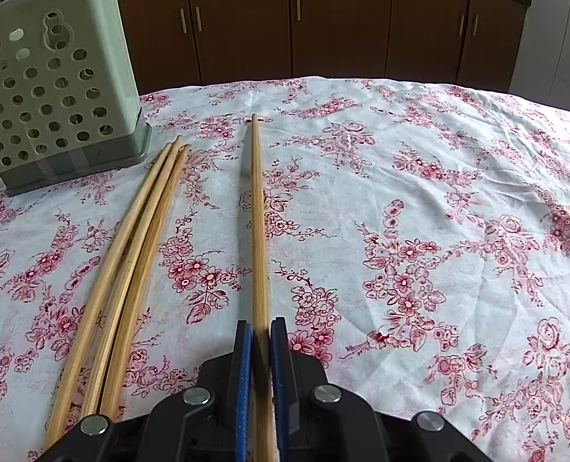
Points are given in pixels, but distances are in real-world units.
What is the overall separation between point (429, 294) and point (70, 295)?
17.1cm

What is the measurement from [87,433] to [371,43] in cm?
145.4

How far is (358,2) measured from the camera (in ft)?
3.447

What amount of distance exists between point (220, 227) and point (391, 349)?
0.101 metres

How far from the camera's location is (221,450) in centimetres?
6.2

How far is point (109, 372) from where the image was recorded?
10.9cm

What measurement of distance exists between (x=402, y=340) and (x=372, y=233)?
0.060 metres

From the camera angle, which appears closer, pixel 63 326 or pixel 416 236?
pixel 63 326

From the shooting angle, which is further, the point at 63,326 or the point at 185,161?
the point at 185,161

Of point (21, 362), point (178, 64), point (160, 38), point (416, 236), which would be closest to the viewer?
point (21, 362)

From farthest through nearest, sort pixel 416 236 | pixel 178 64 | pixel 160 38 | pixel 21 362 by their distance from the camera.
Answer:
1. pixel 178 64
2. pixel 160 38
3. pixel 416 236
4. pixel 21 362

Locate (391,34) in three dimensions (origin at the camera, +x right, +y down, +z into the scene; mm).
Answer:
(449, -813, 1152)

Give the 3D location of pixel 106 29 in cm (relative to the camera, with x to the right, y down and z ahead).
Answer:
(-9.8, -11.7, 14.4)

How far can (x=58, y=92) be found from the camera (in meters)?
0.158

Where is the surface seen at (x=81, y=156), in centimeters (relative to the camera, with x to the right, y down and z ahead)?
(-14.0, -5.4, 19.6)

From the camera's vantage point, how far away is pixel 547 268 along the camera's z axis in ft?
0.479

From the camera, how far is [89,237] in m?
0.164

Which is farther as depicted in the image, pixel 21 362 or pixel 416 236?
pixel 416 236

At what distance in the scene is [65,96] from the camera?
16.1cm

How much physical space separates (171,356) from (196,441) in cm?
6.0

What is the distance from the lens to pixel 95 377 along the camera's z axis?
0.106 meters

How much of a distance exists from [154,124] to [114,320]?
0.592 ft

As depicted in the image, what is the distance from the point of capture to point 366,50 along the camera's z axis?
1207 mm
